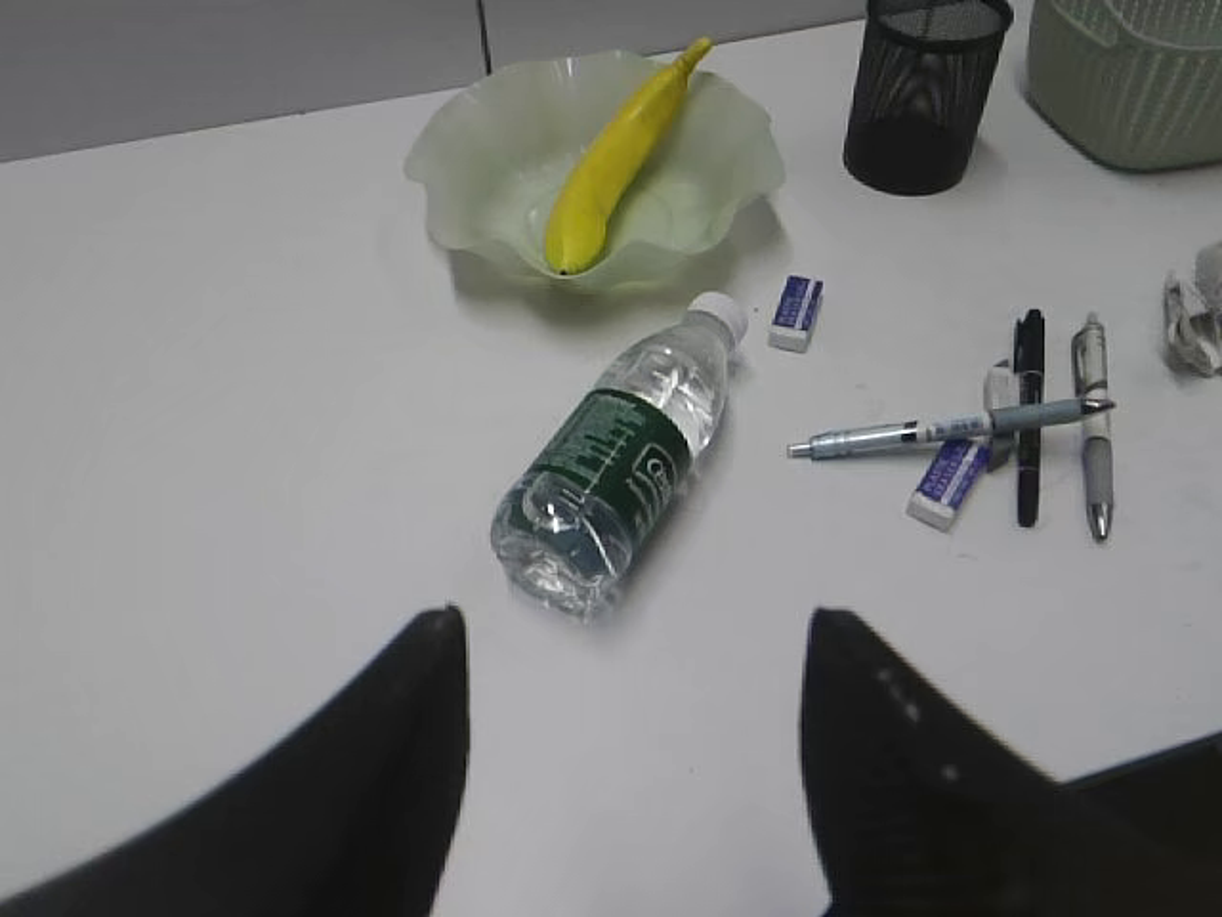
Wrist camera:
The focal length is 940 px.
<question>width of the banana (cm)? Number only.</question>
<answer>3.1</answer>
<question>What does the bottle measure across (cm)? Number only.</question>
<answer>5.4</answer>
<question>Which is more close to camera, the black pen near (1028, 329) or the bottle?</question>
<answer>bottle</answer>
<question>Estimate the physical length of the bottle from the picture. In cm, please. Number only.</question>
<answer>16.6</answer>
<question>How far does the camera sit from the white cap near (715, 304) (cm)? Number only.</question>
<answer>44.5</answer>
